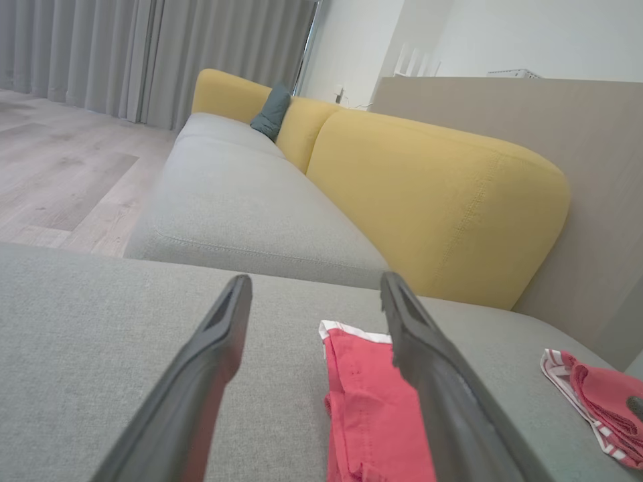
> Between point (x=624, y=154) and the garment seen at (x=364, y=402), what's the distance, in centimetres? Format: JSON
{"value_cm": 83.4}
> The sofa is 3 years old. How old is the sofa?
The sofa is 3 years old.
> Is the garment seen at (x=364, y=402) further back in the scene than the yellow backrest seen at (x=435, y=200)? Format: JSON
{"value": false}
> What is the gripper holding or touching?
The gripper doesn't appear to be holding anything, though its right finger overlaps a folded red cloth in view.
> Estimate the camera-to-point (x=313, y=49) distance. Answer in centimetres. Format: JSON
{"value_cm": 321.5}
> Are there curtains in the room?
Yes, grey ones at the back.
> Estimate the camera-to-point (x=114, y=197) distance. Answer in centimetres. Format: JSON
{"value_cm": 142.2}
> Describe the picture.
An open gripper is over a grey sofa with yellow backrests, where folded red cloths lie, in a room with a light wood floor and grey curtains.
